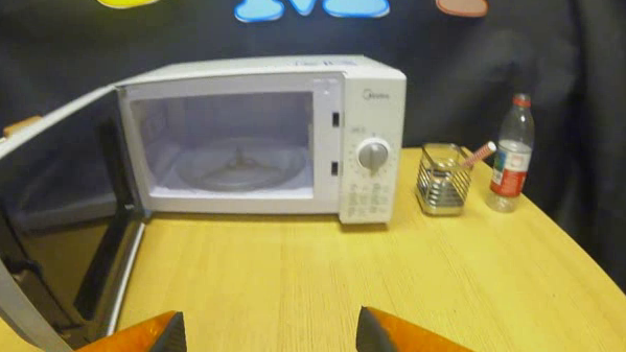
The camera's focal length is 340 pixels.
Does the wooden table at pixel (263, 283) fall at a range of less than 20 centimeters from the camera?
no
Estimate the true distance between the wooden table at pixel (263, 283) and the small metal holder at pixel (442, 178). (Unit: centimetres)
roughly 31.2 centimeters
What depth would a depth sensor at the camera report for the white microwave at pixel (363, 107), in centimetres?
roughly 39.1 centimeters
